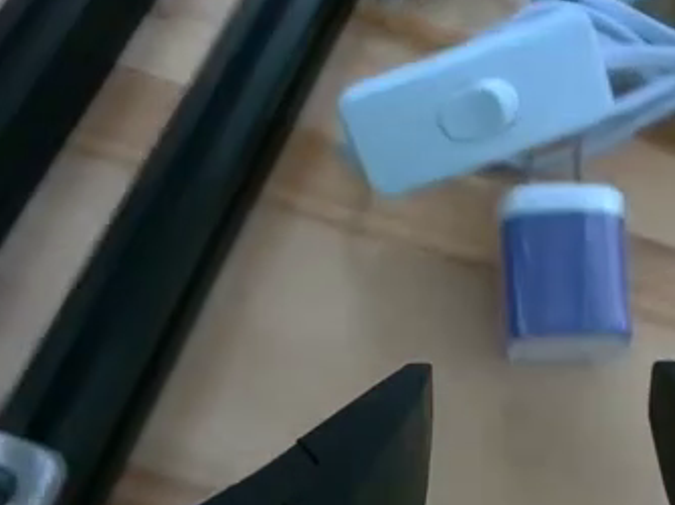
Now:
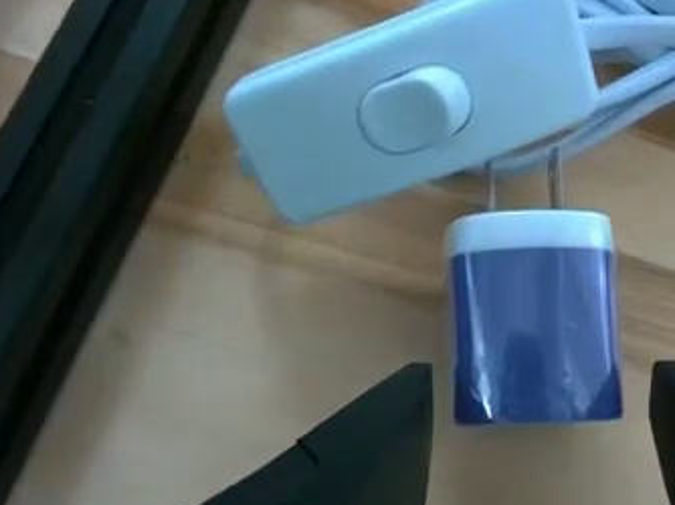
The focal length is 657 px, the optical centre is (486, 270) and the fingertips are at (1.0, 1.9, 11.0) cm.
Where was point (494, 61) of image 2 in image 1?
[536, 76]
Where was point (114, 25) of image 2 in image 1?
[246, 53]
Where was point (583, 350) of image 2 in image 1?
[602, 287]
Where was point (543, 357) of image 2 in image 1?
[572, 293]
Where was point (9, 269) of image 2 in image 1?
[168, 230]
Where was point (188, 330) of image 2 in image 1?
[290, 286]
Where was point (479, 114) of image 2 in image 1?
[525, 113]
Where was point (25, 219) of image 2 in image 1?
[178, 194]
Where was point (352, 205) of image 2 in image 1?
[430, 182]
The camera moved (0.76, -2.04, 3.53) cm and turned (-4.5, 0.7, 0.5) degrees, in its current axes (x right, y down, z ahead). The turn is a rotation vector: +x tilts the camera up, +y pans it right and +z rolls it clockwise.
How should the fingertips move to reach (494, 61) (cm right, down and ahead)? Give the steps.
In image 1: (536, 76)
Lens distortion: small
With the camera's turn undone = (536, 76) rotated by (4.5, -0.7, -0.5) degrees = (527, 18)
Disparity in y = 18 - 61 = -43 px
Pixels from centre = 18 - 270 = -252 px
Depth = (focal length · move down - pixels from centre · move ahead) / disparity = (657 · (-2.04) - (-252) · 3.53) / (-43) = (-1340.28 - (-889.56)) / (-43) = -450.72 / (-43) = 10.5 cm
Right of the camera = (x - centre x) · depth / focal length = (494 - 486) · 10.5 / 657 = 0.1 cm
Down from the camera = (y - centre y) · depth / focal length = (61 - 270) · 10.5 / 657 = -3.3 cm
From the fingertips = (right, down, depth) - fingertips = (0.1, -3.3, 10.5) - (1.0, 1.9, 11.0) = (-0.9, -5.2, -0.5) cm
Between the fingers? no
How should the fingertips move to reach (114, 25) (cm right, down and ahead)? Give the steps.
In image 1: (246, 53)
Lens distortion: small
With the camera's turn undone = (246, 53) rotated by (4.5, -0.7, -0.5) degrees = (227, -5)
Disparity in x = 227 - 114 = 113 px
Pixels from centre = 227 - 486 = -259 px
Depth = (focal length · move right - pixels from centre · move ahead) / disparity = (657 · 0.76 - (-259) · 3.53) / 113 = (499.32 - (-914.27)) / 113 = 1413.59 / 113 = 12.5 cm
Right of the camera = (x - centre x) · depth / focal length = (114 - 486) · 12.5 / 657 = -7.1 cm
Down from the camera = (y - centre y) · depth / focal length = (25 - 270) · 12.5 / 657 = -4.7 cm
From the fingertips = (right, down, depth) - fingertips = (-7.1, -4.7, 12.5) - (1.0, 1.9, 11.0) = (-8.1, -6.6, 1.5) cm
Between the fingers? no
